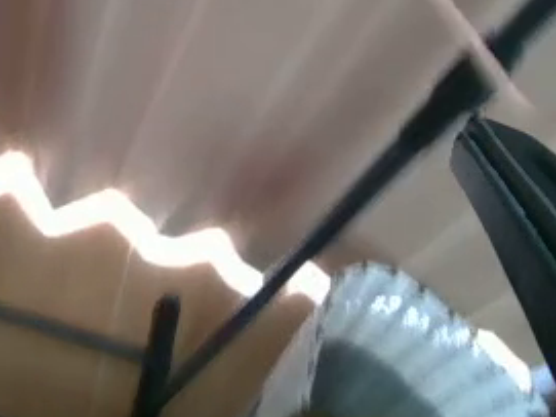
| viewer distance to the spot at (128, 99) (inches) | 32 |
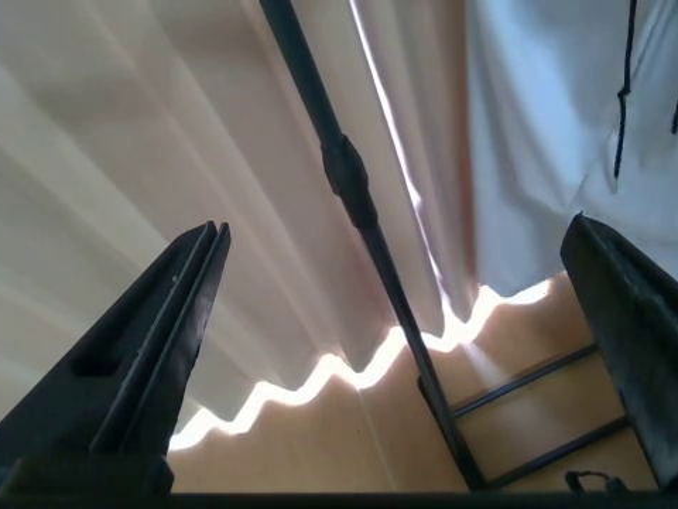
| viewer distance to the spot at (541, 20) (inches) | 17 |
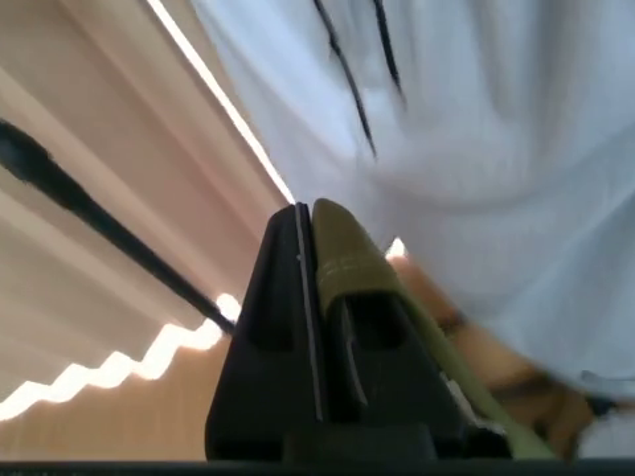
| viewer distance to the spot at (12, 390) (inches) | 41 |
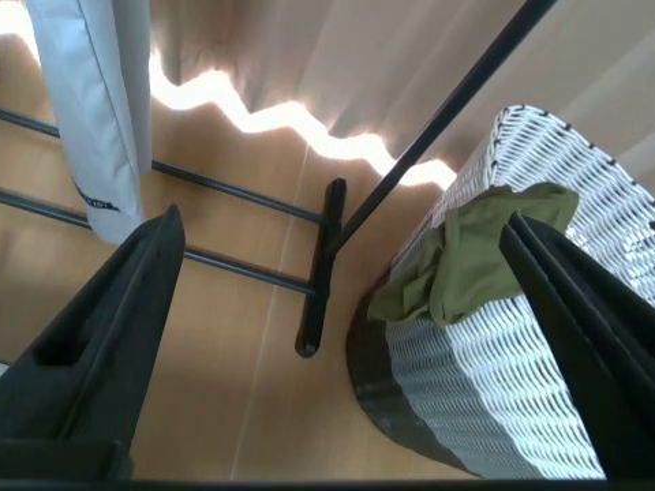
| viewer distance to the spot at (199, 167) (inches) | 32 |
